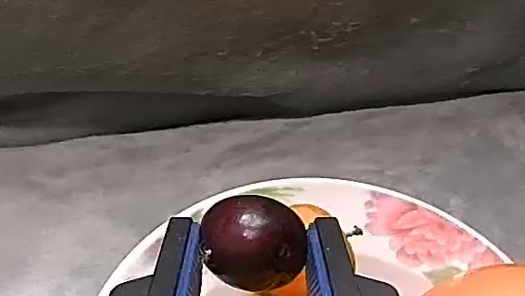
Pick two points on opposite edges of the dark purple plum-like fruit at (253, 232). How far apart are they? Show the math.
Actual size ≈ 2.1 cm
Opposite edges: (253, 195), (253, 290)
Apparent size = 290 - 195 = 95 px
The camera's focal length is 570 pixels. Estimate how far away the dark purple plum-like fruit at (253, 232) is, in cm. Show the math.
Distance = focal length · actual size / apparent size = 570 · 2.1 / 95 = 12.6 cm
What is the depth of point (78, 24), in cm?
20.6
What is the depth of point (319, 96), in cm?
29.1
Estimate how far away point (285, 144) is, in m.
0.273
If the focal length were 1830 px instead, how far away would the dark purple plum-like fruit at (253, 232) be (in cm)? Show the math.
Distance = focal length · actual size / apparent size = 1830 · 2.1 / 95 = 40.5 cm
